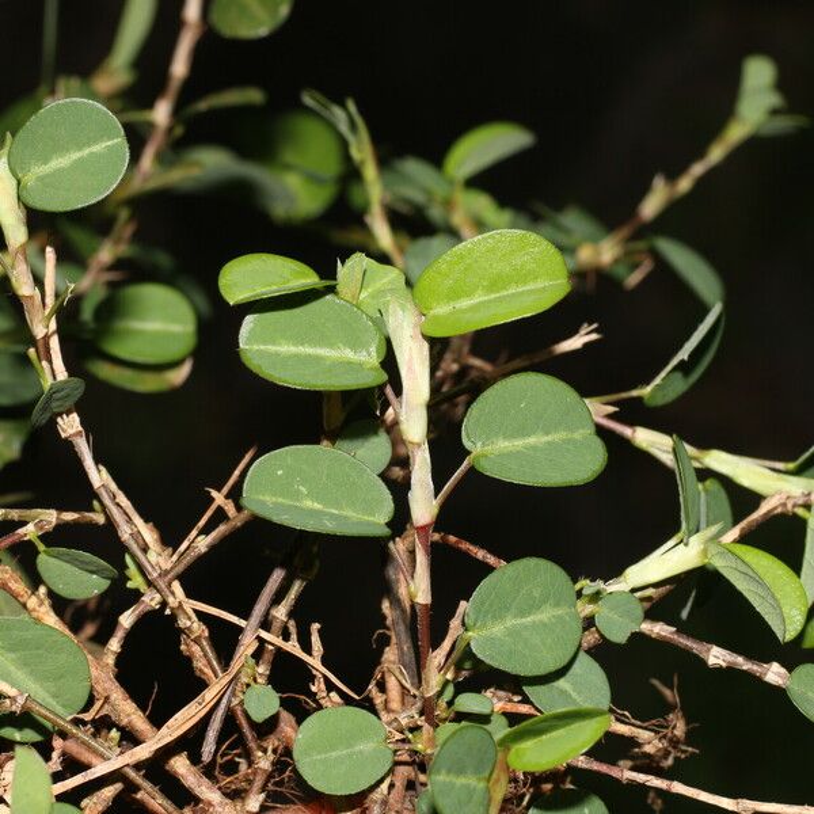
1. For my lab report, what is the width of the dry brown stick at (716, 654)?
Around 0.002 meters.
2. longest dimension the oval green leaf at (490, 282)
Around 0.014 meters.
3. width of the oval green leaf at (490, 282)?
Around 0.008 meters.
